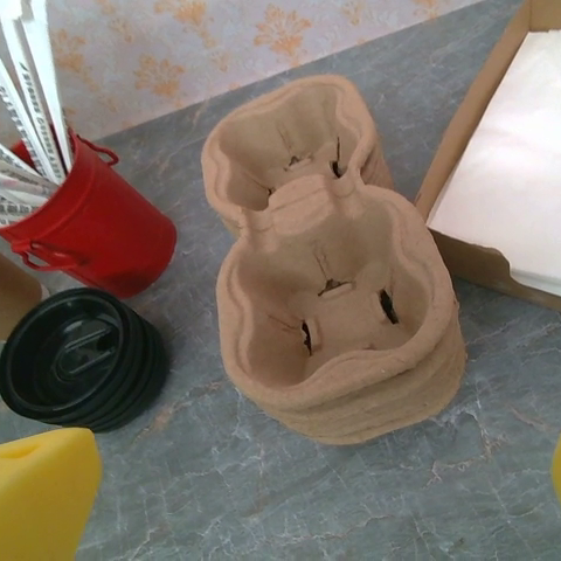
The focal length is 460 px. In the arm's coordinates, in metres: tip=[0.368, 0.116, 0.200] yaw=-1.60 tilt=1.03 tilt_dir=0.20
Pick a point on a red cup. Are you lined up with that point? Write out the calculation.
Red cup: at (97, 233)
Spot straight below the gripper: (445, 507)
Offset right in the image: about -0.218 m
Offset up in the image: about 0.182 m
Image right, in the arm's axes = (cos(yaw), sin(yaw)) = (cos(-1.60), sin(-1.60)) = (-0.029, -1.000)
Image up, in the arm's axes = (-sin(yaw), cos(yaw)) = (1.000, -0.029)
Move = offset right * image right + offset up * image up = -0.218 * (-0.029, -1.000) + 0.182 * (1.000, -0.029) = (0.188, 0.213) m
Goal = tip + move = (0.368, 0.116) + (0.188, 0.213) = (0.556, 0.329) m
Distance to move = sqrt(0.188^2 + 0.213^2) = 0.284 m
Lined up (within 0.02 m)? 0.284 >= 0.02, so no
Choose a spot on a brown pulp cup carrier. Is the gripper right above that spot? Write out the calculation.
Brown pulp cup carrier: at (310, 127)
Spot straight below the gripper: (445, 507)
Offset right in the image: about -0.050 m
Offset up in the image: about 0.226 m
Image right, in the arm's axes = (cos(yaw), sin(yaw)) = (cos(-1.60), sin(-1.60)) = (-0.029, -1.000)
Image up, in the arm's axes = (-sin(yaw), cos(yaw)) = (1.000, -0.029)
Move = offset right * image right + offset up * image up = -0.050 * (-0.029, -1.000) + 0.226 * (1.000, -0.029) = (0.227, 0.043) m
Goal = tip + move = (0.368, 0.116) + (0.227, 0.043) = (0.595, 0.159) m
Distance to move = sqrt(0.227^2 + 0.043^2) = 0.231 m
Lined up (within 0.02 m)? 0.231 >= 0.02, so no
